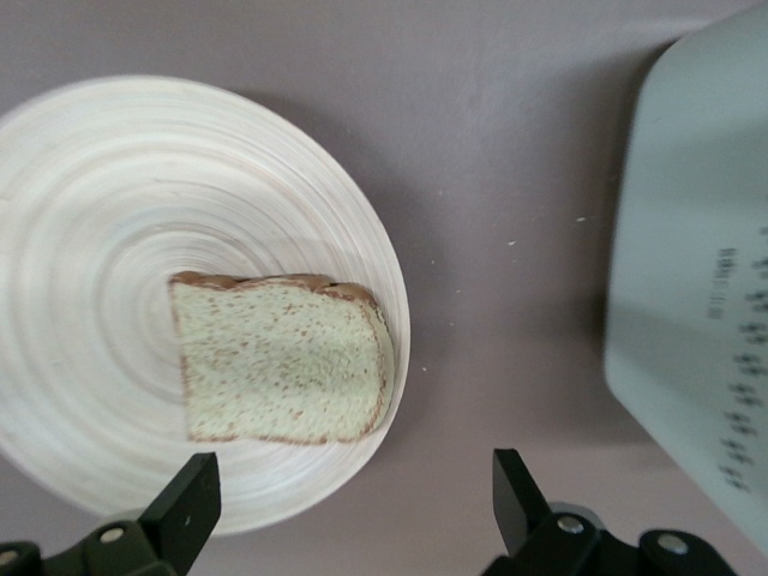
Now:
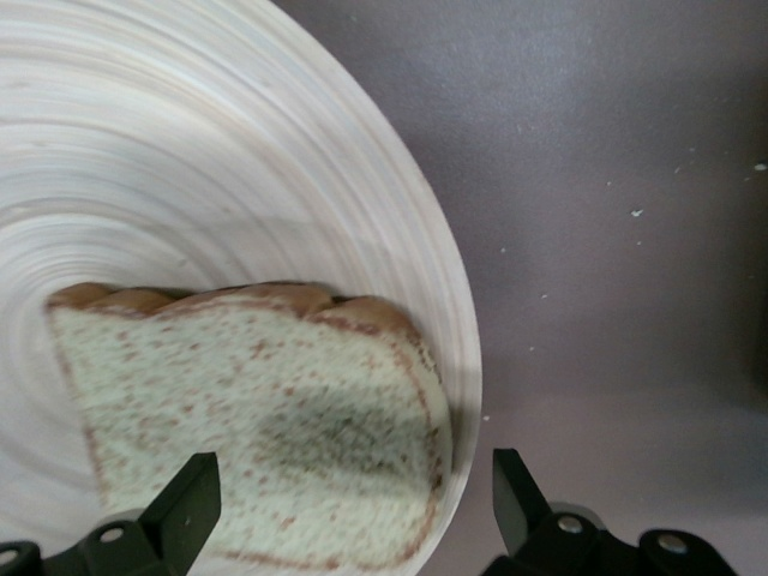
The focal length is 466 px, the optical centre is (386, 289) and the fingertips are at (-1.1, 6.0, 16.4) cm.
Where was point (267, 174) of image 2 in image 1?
[297, 213]
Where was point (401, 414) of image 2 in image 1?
[364, 345]
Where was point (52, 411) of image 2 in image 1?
[156, 349]
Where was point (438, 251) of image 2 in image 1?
[386, 258]
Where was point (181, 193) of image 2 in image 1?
[249, 222]
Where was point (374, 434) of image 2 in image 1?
[349, 357]
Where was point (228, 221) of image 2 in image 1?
[274, 238]
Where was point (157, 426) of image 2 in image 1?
[225, 355]
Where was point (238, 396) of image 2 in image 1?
[274, 336]
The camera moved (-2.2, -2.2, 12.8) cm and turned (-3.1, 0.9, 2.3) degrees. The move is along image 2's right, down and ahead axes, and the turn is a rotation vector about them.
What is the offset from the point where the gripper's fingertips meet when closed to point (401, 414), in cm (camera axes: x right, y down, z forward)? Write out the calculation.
Match in image 1: (364, 345)
Lens distortion: small
Without the rotation = (364, 345) rotated by (3.1, -0.9, -2.3) degrees = (359, 321)
Shift in y = 321 - 414 = -93 px
Pixels from centre = 321 - 289 = 32 px
Depth = (focal length * move down - pixels from centre * move ahead) / shift = (466 * (-2.2) - 32 * 12.8) / (-93) = (-1025.2 - 409.6) / (-93) = -1434.8 / (-93) = 15.4 cm
Right of the camera = (x - centre x) * depth / focal length = (401 - 386) * 15.4 / 466 = 0.5 cm
Down from the camera = (y - centre y) * depth / focal length = (414 - 289) * 15.4 / 466 = 4.1 cm
Offset = (right, down, depth) - fingertips = (0.5, 4.1, 15.4) - (-1.1, 6.0, 16.4) = (1.6, -1.9, -1.0) cm
Between the fingers? no
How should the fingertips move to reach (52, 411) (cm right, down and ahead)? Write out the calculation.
Match in image 1: (156, 349)
Lens distortion: small
Without the rotation = (156, 349) rotated by (3.1, -0.9, -2.3) degrees = (150, 333)
Shift in x = 150 - 52 = 98 px
Pixels from centre = 150 - 386 = -236 px
Depth = (focal length * move right - pixels from centre * move ahead) / shift = (466 * (-2.2) - (-236) * 12.8) / 98 = (-1025.2 - (-3020.8)) / 98 = 1995.6 / 98 = 20.4 cm
Right of the camera ~ -14.9 cm
Down from the camera ~ 5.3 cm
Offset = (right, down, depth) - fingertips = (-14.9, 5.3, 20.4) - (-1.1, 6.0, 16.4) = (-13.8, -0.7, 4.0) cm
Between the fingers? no
